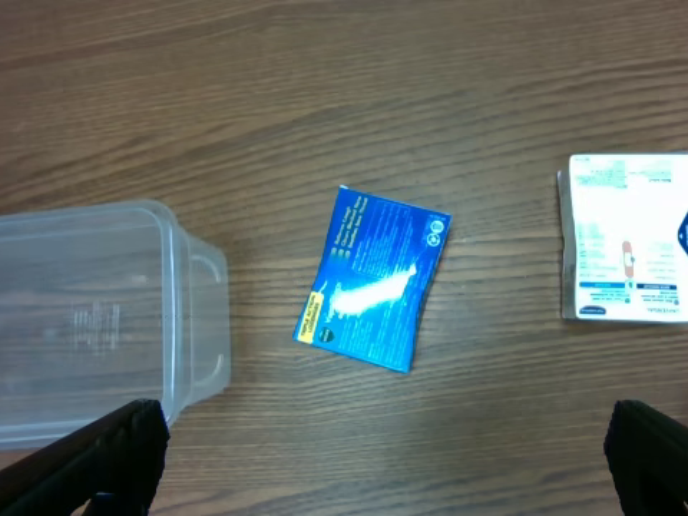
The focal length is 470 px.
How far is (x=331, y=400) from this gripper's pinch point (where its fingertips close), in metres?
0.255

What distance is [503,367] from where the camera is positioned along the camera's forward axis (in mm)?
321

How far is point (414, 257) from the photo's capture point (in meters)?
0.314

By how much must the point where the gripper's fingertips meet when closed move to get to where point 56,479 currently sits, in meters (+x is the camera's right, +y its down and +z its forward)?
(-0.049, -0.002, -0.024)

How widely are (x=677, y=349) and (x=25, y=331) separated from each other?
0.495 m

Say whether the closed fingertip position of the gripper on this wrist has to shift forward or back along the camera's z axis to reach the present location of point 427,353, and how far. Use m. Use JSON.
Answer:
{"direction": "forward", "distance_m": 0.237}

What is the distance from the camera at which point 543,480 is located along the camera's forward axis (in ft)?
0.998

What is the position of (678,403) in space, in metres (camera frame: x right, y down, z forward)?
(0.226, 0.098, 0.295)

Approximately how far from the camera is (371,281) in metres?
0.315

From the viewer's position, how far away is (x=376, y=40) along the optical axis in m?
0.380

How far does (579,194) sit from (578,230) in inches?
0.95

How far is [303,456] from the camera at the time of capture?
0.337m

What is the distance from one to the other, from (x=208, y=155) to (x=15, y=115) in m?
0.190

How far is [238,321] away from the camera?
363mm

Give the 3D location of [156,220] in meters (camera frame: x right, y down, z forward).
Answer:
(-0.106, -0.022, 0.274)

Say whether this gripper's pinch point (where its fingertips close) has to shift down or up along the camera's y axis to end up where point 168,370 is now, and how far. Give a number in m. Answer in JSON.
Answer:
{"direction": "down", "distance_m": 0.026}

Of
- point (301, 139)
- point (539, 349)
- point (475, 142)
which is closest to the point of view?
point (539, 349)

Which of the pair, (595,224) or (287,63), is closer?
(595,224)

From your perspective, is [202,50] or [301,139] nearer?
[301,139]

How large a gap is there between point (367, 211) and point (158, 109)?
214 mm

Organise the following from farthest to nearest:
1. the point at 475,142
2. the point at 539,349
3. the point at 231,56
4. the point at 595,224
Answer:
the point at 231,56
the point at 475,142
the point at 539,349
the point at 595,224

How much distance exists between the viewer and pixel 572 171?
294 millimetres

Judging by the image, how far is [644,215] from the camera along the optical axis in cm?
28.1

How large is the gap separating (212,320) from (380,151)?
0.581ft

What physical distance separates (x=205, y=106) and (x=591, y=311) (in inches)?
13.24

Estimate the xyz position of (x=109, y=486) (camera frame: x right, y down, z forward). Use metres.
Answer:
(-0.040, 0.040, 0.083)

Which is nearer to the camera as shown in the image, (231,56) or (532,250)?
(532,250)
